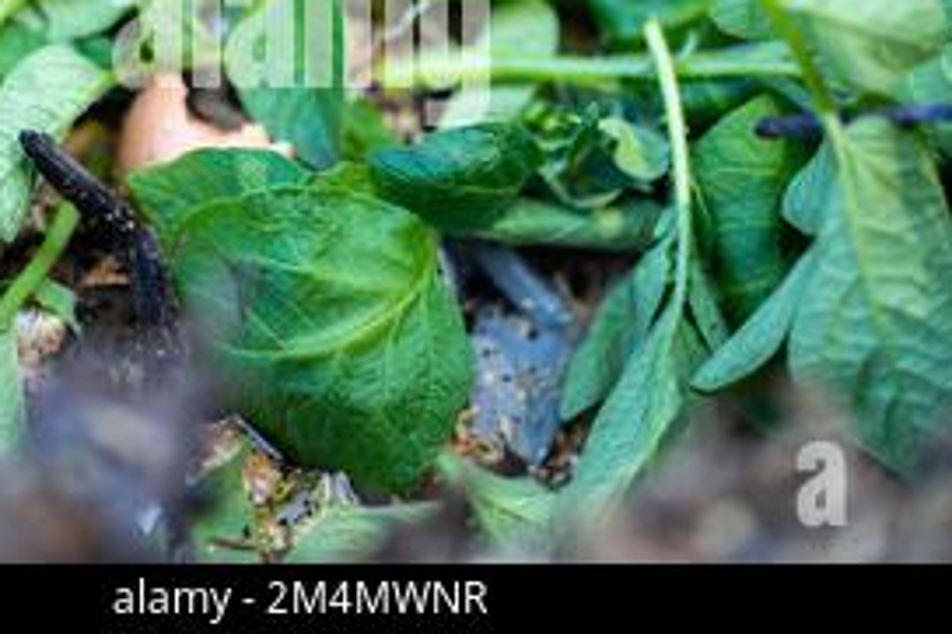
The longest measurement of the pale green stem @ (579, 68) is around 4 in.
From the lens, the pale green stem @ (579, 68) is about 27 in away.
